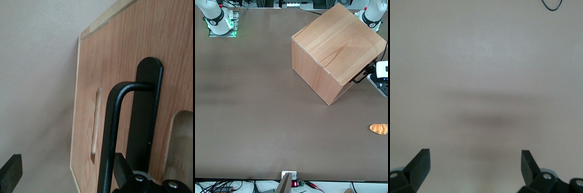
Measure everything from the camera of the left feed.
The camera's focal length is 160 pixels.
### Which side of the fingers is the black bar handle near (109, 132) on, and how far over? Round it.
0.04m to the right to line up with the black bar handle near (109, 132).

